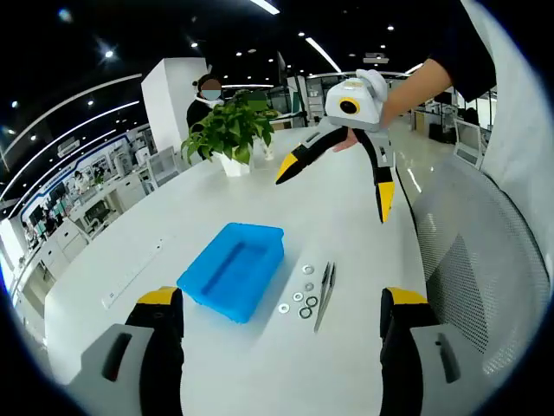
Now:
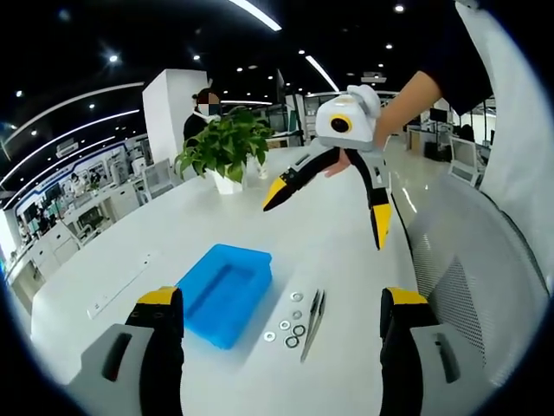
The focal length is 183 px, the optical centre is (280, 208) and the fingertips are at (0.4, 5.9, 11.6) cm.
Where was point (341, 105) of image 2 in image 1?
[350, 88]
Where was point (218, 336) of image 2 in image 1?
[234, 311]
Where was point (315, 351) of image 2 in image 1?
[327, 322]
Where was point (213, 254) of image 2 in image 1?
[226, 233]
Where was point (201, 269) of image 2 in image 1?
[215, 247]
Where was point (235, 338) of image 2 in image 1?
[250, 312]
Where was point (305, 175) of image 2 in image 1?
[315, 151]
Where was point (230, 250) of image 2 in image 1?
[243, 228]
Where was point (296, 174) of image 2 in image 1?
[306, 150]
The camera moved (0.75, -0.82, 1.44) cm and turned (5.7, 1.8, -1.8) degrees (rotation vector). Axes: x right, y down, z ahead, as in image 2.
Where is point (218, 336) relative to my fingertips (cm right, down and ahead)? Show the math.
Match in image 1: (234, 311)
Lens distortion: too large to triangulate
Depth ≈ 16.3 cm
Right of the camera ≈ -7.1 cm
Down from the camera ≈ 14.6 cm
From the fingertips = (right, down, depth) - fingertips = (-7.1, 14.6, 16.3) - (0.4, 5.9, 11.6) = (-7.5, 8.7, 4.7) cm
Is that point where the fingertips would close? no
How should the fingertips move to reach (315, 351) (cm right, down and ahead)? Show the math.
Match in image 1: (327, 322)
Lens distortion: too large to triangulate
Depth ≈ 17.2 cm
Right of the camera ≈ 4.3 cm
Down from the camera ≈ 17.7 cm
From the fingertips = (right, down, depth) - fingertips = (4.3, 17.7, 17.2) - (0.4, 5.9, 11.6) = (3.9, 11.8, 5.6) cm
Is that point where the fingertips would close? no
